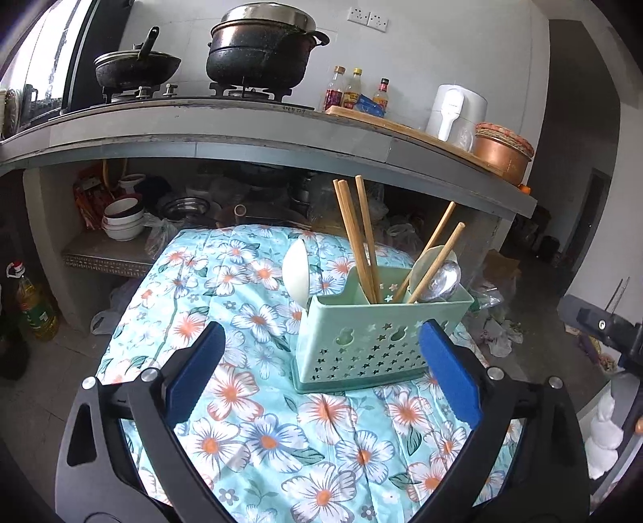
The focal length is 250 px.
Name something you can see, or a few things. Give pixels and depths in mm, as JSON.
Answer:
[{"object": "green holder", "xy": [374, 342], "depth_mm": 233}, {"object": "flowered bench", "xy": [249, 435], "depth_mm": 190}]

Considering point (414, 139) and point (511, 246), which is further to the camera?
point (511, 246)

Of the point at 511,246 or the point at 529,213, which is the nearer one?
the point at 529,213

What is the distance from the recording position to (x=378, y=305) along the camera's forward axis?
20.4cm

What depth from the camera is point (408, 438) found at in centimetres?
21.6

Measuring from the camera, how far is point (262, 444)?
18.6 centimetres

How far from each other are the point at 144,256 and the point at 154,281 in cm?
32.7

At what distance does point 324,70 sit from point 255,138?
0.671 meters

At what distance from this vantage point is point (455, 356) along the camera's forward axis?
0.080m

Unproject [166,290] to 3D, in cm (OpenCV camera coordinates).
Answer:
(-24.6, 5.4, 32.8)

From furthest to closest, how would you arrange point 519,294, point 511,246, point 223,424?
point 511,246, point 519,294, point 223,424

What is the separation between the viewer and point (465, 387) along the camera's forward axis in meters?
0.066

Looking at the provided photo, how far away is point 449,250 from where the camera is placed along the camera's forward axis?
160mm

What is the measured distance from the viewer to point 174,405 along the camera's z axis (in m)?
0.059

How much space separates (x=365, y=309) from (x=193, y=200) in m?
0.746

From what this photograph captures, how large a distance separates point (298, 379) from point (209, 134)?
41.5 centimetres

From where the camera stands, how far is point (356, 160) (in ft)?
1.461

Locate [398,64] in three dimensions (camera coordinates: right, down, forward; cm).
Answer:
(32.4, -82.8, 79.8)
